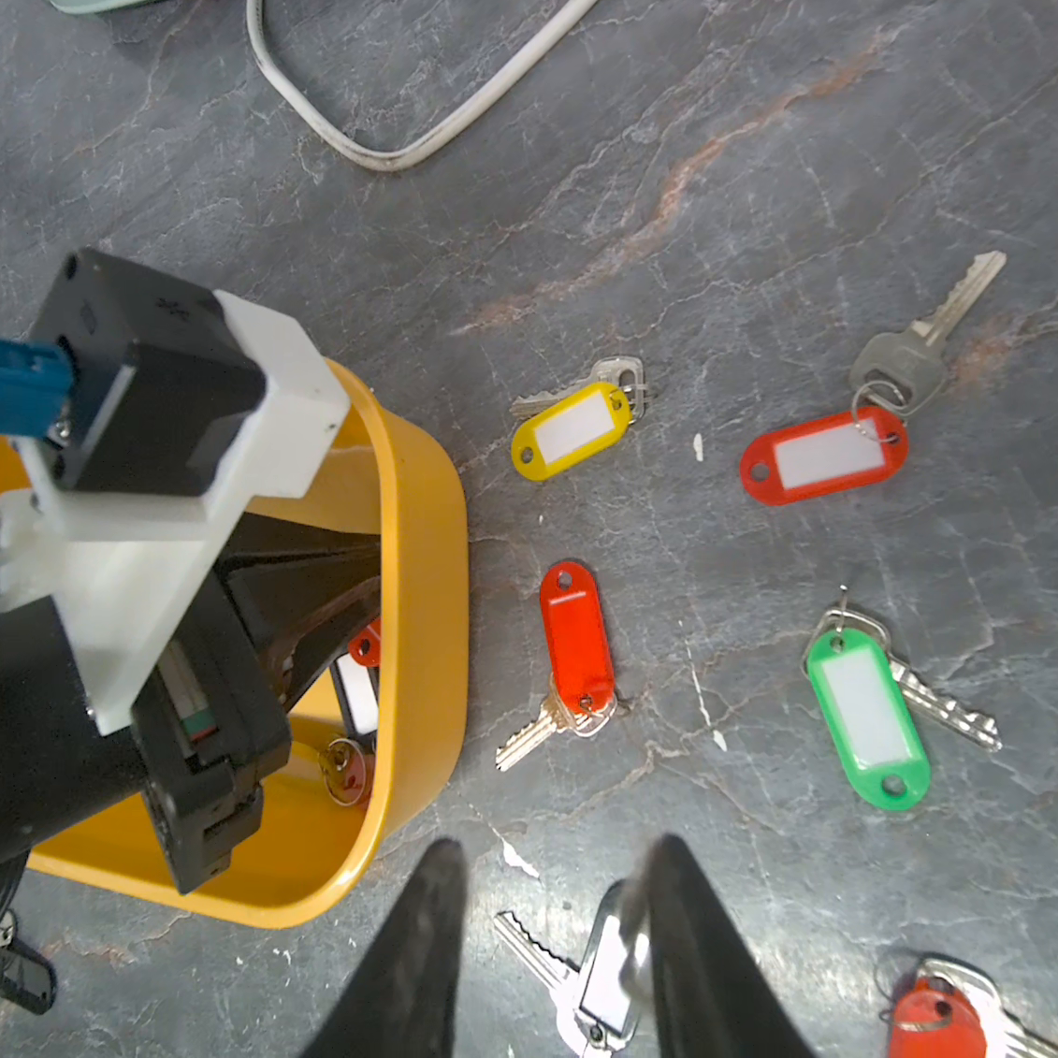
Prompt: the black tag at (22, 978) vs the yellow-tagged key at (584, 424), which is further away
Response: the black tag

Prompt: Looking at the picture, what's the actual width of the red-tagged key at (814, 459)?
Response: 2.2 cm

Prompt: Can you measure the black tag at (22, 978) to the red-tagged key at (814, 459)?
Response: 44.1 cm

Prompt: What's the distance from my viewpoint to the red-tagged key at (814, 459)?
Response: 19.8 cm

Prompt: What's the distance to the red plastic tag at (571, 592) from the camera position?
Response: 22.5 cm

